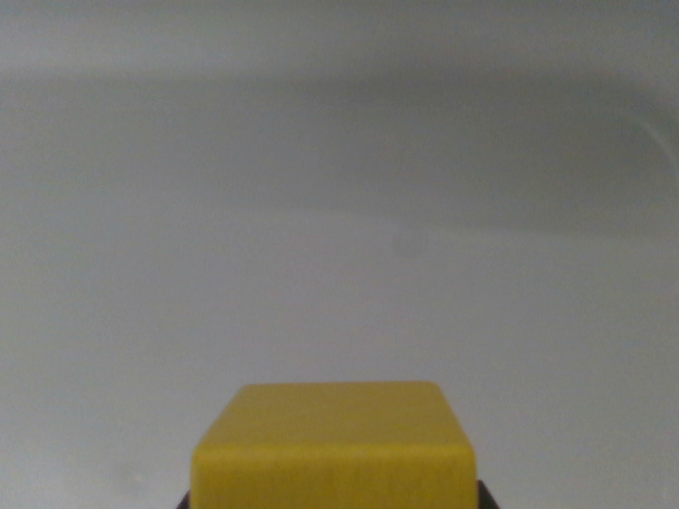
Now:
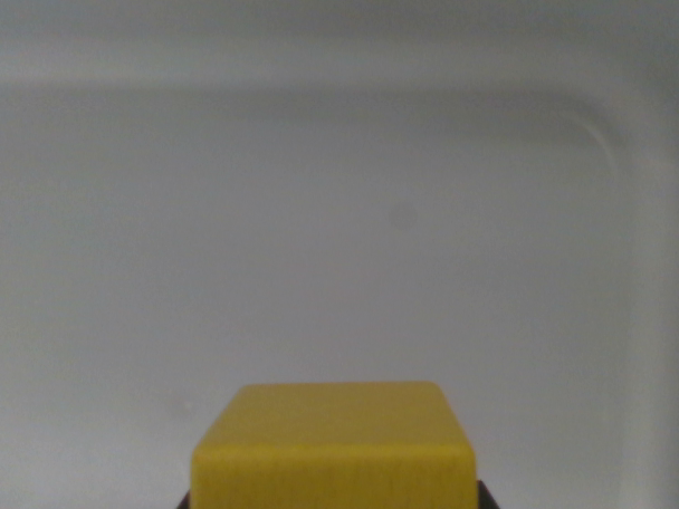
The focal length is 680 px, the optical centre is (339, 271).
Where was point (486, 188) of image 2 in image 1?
[516, 204]
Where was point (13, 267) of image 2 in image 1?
out of view
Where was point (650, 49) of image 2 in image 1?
out of view
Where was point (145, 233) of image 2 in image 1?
[85, 260]
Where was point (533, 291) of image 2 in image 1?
[575, 336]
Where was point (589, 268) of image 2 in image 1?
[647, 307]
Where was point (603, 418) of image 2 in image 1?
[663, 495]
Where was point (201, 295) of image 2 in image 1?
[156, 337]
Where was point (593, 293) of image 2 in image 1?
[652, 338]
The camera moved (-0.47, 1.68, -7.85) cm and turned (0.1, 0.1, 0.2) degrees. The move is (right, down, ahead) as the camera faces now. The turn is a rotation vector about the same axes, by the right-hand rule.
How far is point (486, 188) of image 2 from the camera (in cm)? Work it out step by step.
In image 1: (516, 204)
Lens distortion: small
Without the rotation = (516, 204) rotated by (-0.1, -0.1, -0.2) degrees = (514, 205)
Disparity in x = 514 - 486 = 28 px
Pixels from centre = 514 - 339 = 175 px
Depth = (focal length * move right - pixels from centre * move ahead) / disparity = (680 * (-0.47) - 175 * (-7.85)) / 28 = (-319.6 - (-1373.75)) / 28 = 1054.15 / 28 = 37.6 cm
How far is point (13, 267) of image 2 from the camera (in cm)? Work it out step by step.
In image 1: out of view, so can't triangulate
Depth ~ 38.8 cm
